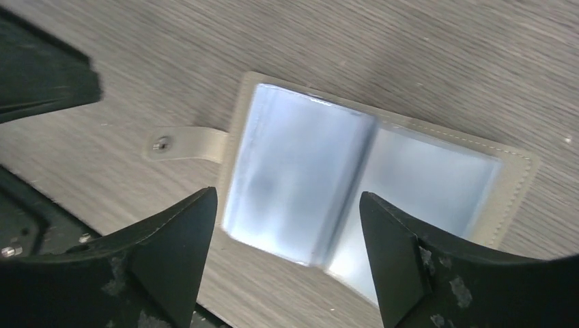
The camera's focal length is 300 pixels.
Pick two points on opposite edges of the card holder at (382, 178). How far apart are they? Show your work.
True size ≈ 10.1 cm
Edges: (309, 266), (357, 103)
Size in the image = √((357 − 309)² + (266 − 103)²) = 170 px
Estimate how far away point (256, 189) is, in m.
0.18
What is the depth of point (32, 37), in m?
0.10
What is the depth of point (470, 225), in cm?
16.2
